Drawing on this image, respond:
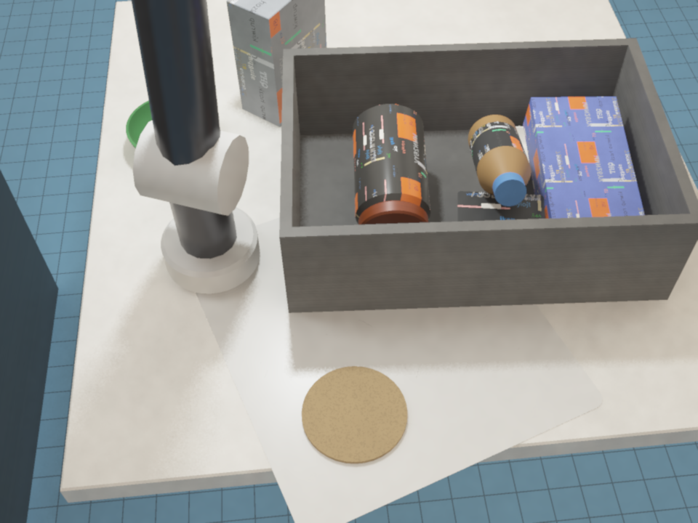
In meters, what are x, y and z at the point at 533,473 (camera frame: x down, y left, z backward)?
(0.358, -0.311, -1.427)

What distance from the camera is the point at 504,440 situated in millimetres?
758

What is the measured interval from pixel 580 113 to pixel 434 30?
30.5cm

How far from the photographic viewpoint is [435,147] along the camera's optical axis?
3.210 feet

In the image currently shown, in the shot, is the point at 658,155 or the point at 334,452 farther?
the point at 658,155

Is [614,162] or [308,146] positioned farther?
[308,146]

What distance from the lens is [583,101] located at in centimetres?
89.1

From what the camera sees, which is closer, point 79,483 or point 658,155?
point 79,483

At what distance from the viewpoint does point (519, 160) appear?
81.3cm

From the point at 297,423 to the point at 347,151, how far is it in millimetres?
346

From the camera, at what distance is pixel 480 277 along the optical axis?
80.8 centimetres

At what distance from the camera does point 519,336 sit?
2.705ft

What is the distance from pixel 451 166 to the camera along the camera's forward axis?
3.149ft

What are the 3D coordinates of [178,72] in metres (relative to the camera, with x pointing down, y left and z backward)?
(-0.151, 0.136, -0.674)

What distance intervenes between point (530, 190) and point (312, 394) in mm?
344

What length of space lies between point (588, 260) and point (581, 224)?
52 mm

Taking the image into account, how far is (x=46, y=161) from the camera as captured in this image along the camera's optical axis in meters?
1.887

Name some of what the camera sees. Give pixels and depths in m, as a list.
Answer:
- box (580, 157): 0.853 m
- coaster (354, 415): 0.771 m
